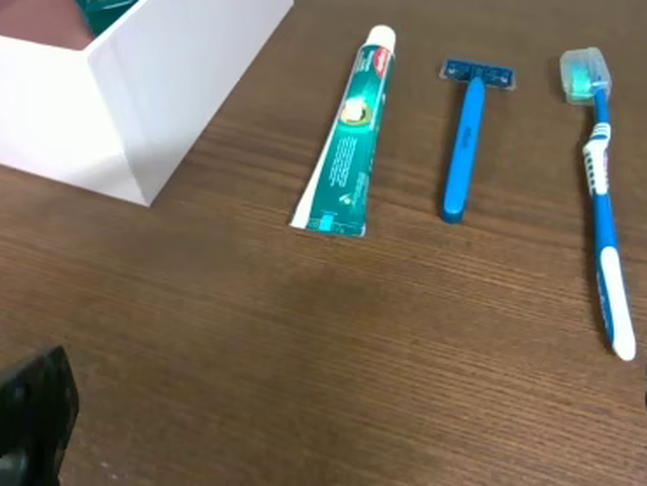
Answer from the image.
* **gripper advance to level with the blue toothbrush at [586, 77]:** 9.7 inches.
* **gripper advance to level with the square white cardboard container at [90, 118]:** 5.9 inches.
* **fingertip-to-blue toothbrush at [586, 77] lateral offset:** Right: 5.4 inches.
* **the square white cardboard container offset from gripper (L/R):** Left: 4.2 inches.
